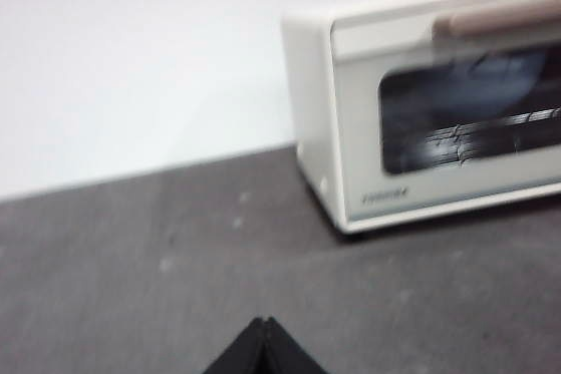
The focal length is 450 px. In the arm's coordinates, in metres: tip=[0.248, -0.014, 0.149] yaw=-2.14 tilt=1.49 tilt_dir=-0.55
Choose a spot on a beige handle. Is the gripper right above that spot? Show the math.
Beige handle: at (482, 25)
Where the gripper would land: below the picture
Error right in the picture ≈ 0.160 m
Error up in the picture ≈ 0.252 m
Picture right, in the arm's axes = (cos(yaw), sin(yaw)) = (cos(-2.14), sin(-2.14)) = (-0.539, -0.842)
Picture up, in the arm's axes = (-sin(yaw), cos(yaw)) = (0.842, -0.539)
Move = error right × picture right + error up × picture up = 0.160 × (-0.539, -0.842) + 0.252 × (0.842, -0.539) = (0.126, -0.271) m
New position = tip + move = (0.248, -0.014) + (0.126, -0.271) = (0.374, -0.285) m
Length of the move = √(0.126² + (-0.271)²) = 0.299 m
Lined up (within 0.02 m)? 0.299 ≥ 0.02, so no
